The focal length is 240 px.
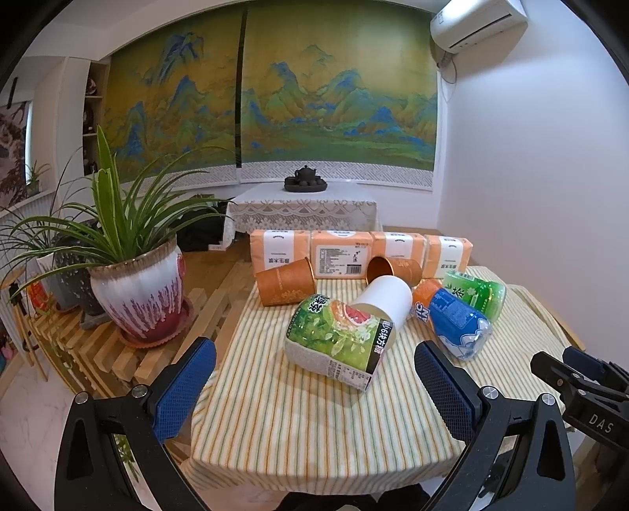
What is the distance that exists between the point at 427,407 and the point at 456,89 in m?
2.013

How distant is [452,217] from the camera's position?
5.183ft

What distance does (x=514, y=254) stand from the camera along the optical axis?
929 mm

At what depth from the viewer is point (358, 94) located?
4.595 feet

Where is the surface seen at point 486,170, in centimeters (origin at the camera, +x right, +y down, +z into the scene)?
(102.8, -58.5, 110.2)

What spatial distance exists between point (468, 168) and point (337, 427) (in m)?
1.709

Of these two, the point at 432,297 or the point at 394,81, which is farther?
the point at 394,81

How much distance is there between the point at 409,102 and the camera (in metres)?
1.403

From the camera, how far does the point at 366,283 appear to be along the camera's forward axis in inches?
18.01

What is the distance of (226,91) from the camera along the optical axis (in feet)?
4.461

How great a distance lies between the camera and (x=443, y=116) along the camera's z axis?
4.683 feet

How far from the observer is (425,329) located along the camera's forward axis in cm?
33.5

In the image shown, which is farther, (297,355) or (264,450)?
(297,355)

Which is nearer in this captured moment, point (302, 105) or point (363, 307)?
point (363, 307)

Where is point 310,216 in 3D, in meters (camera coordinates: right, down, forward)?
(-0.024, -0.239, 1.112)

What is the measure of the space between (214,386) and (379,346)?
0.189 m

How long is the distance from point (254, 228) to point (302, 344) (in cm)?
99.2
